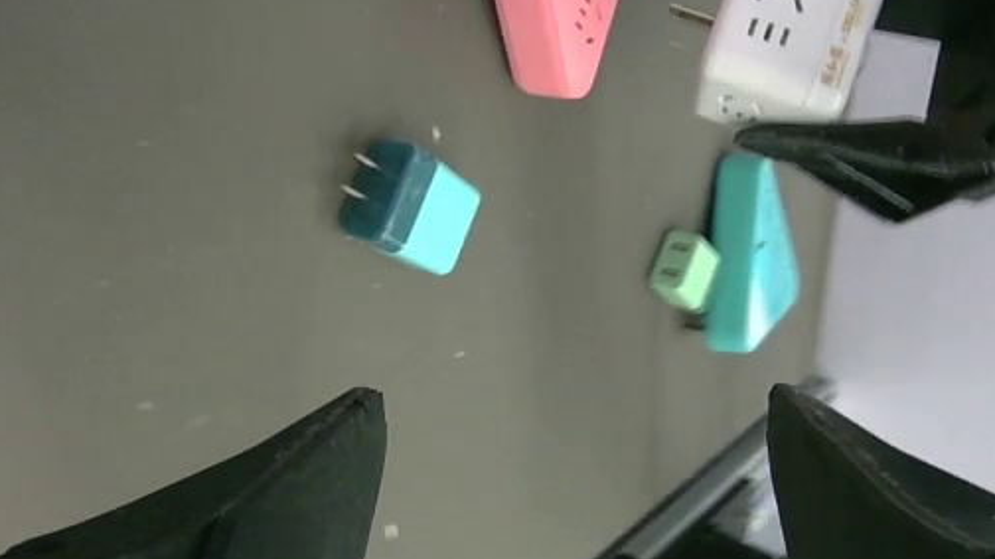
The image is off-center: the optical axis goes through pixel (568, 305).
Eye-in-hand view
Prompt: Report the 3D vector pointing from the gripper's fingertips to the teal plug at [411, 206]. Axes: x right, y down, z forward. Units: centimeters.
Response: [-6.1, -5.7, 14.7]

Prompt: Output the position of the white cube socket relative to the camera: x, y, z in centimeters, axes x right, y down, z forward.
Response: [8.5, -10.5, 29.0]

